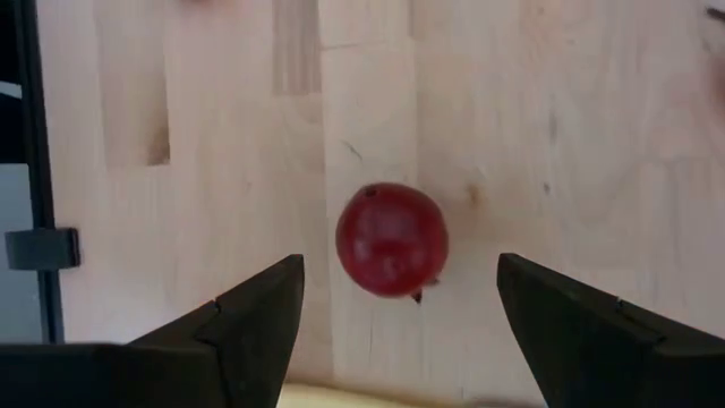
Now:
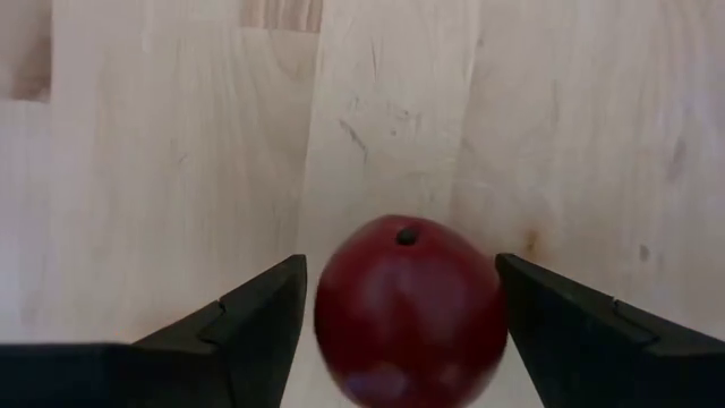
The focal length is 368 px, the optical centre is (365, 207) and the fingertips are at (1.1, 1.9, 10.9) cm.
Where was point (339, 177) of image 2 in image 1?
[347, 177]
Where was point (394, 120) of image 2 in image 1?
[375, 135]
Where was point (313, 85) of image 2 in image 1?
[323, 123]
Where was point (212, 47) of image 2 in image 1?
[260, 112]
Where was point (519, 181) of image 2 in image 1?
[457, 158]
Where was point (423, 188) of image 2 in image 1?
[399, 174]
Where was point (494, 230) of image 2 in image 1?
[448, 192]
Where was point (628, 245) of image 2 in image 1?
[534, 185]
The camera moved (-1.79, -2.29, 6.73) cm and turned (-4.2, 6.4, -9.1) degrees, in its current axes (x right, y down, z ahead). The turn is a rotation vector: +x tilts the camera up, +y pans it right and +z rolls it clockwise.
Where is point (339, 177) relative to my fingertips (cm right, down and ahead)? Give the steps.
In image 1: (347, 177)
Lens distortion: small
Without the rotation = (347, 177) rotated by (4.2, -6.4, 9.1) degrees = (312, 143)
Shift in y = 143 - 177 = -34 px
Pixels from centre = 143 - 207 = -64 px
Depth = (focal length × move down - pixels from centre × move ahead) / shift = (368 × (-2.29) - (-64) × 6.73) / (-34) = (-842.72 - (-430.72)) / (-34) = -412 / (-34) = 12.1 cm
Right of the camera = (x - centre x) × depth / focal length = (339 - 365) × 12.1 / 368 = -0.9 cm
Down from the camera = (y - centre y) × depth / focal length = (177 - 207) × 12.1 / 368 = -1.0 cm
Offset = (right, down, depth) - fingertips = (-0.9, -1.0, 12.1) - (1.1, 1.9, 10.9) = (-2.0, -2.9, 1.2) cm
Between the fingers? no
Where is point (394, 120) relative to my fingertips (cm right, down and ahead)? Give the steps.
In image 1: (375, 135)
Lens distortion: small
Without the rotation = (375, 135) rotated by (4.2, -6.4, 9.1) degrees = (347, 106)
Shift in x = 347 - 394 = -47 px
Pixels from centre = 347 - 365 = -18 px
Depth = (focal length × move right - pixels from centre × move ahead) / shift = (368 × (-1.79) - (-18) × 6.73) / (-47) = (-658.72 - (-121.14)) / (-47) = -537.58 / (-47) = 11.4 cm
Right of the camera = (x - centre x) × depth / focal length = (394 - 365) × 11.4 / 368 = 0.9 cm
Down from the camera = (y - centre y) × depth / focal length = (120 - 207) × 11.4 / 368 = -2.7 cm
Offset = (right, down, depth) - fingertips = (0.9, -2.7, 11.4) - (1.1, 1.9, 10.9) = (-0.2, -4.6, 0.5) cm
Between the fingers? no
